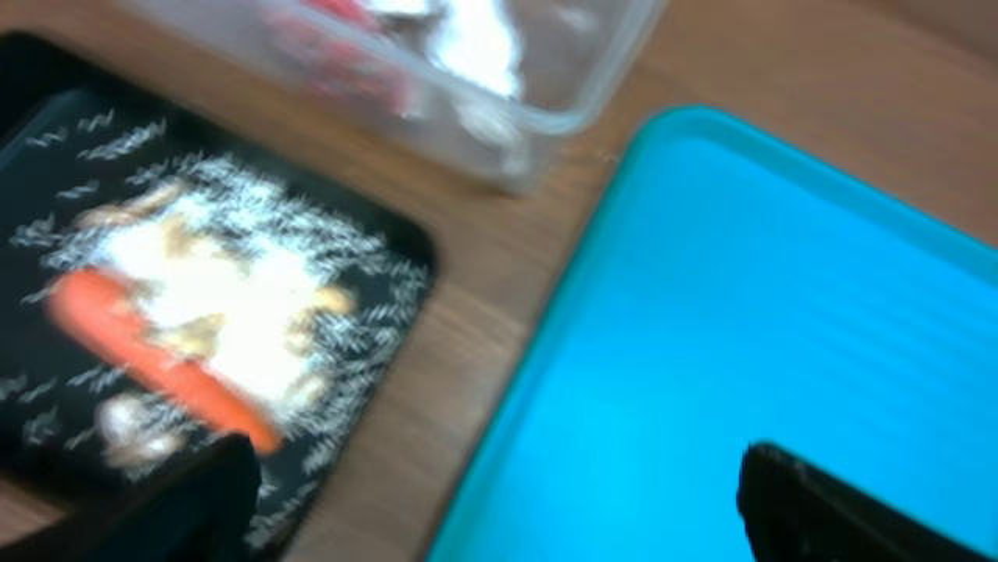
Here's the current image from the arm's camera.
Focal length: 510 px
How far sideways must you move the gripper to be aligned with the carrot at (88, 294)? A rough figure will do. Left by 20 cm
Gripper-frame vertical error to the black tray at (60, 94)? A rough figure will do. Up by 4 cm
How far is the black tray displaced sideways from the gripper fingers? A rough figure will do. Left by 26 cm
Along the tool's pointing axis, how far past the tip is the black tray? A rough figure will do. Approx. 24 cm
